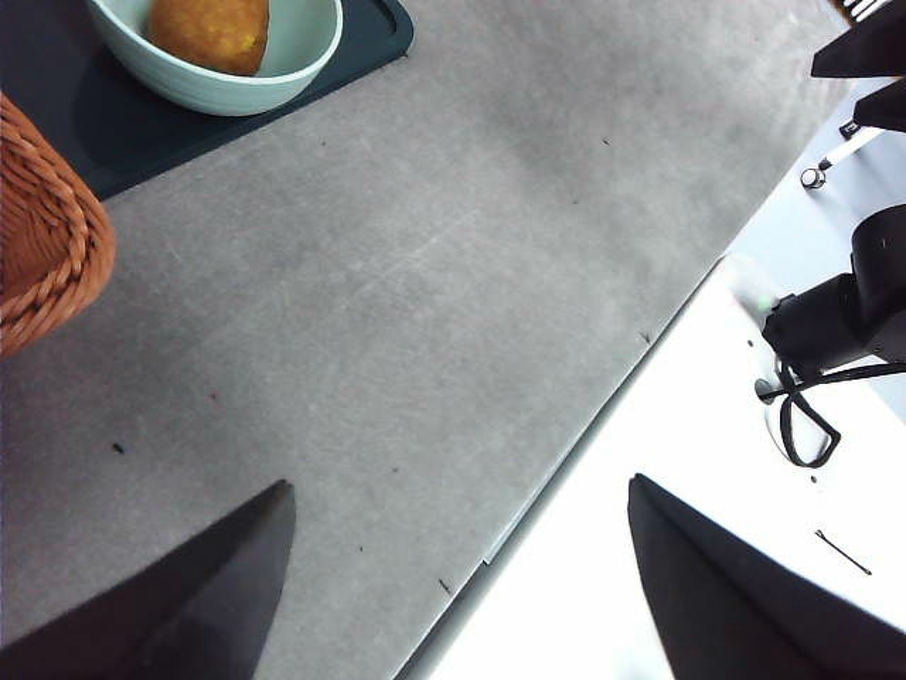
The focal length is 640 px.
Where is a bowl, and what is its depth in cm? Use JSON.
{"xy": [306, 27], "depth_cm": 34.9}
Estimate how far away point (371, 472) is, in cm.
31.4
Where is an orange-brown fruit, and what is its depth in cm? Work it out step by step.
Location: (215, 34)
Edges: (150, 37), (266, 37)
Span in pixels = 266 − 150 = 116 px
Real span ≈ 5.5 cm
Depth = focal length × real span ÷ span in pixels = 640 × 5.5 ÷ 116 = 30.3 cm
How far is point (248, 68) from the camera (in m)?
0.326
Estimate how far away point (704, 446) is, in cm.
42.6
